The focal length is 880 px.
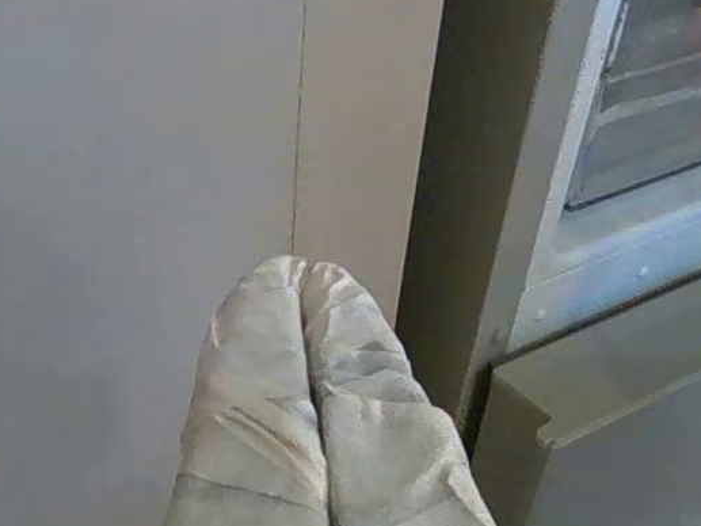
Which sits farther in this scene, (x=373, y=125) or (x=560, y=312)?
(x=560, y=312)

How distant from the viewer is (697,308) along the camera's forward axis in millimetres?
558

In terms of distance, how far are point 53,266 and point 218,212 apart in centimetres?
6.9

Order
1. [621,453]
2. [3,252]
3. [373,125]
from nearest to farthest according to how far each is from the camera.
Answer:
1. [3,252]
2. [373,125]
3. [621,453]

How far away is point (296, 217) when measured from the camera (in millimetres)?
370

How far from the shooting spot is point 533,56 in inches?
16.40

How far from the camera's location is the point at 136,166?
0.303 m

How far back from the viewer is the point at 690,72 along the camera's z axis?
21.07 inches

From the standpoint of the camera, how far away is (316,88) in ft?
1.129

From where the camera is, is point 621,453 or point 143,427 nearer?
point 143,427

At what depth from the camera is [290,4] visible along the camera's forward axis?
31.7 cm

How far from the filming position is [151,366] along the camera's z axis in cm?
35.5

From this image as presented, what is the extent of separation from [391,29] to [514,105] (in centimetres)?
9.6

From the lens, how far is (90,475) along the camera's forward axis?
359 mm

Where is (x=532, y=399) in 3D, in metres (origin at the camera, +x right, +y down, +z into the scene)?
(0.091, 0.072, 0.486)

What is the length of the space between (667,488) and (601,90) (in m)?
0.263

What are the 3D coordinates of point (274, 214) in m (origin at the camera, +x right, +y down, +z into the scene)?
(-0.033, -0.019, 0.361)

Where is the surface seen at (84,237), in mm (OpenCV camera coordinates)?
(-93, -9, 303)

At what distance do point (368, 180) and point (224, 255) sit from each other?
2.97 inches

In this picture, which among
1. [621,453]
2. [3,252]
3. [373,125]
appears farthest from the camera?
[621,453]

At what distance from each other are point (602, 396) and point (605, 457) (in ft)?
0.122

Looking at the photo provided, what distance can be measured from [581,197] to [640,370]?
9.9 cm

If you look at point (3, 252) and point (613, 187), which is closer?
point (3, 252)
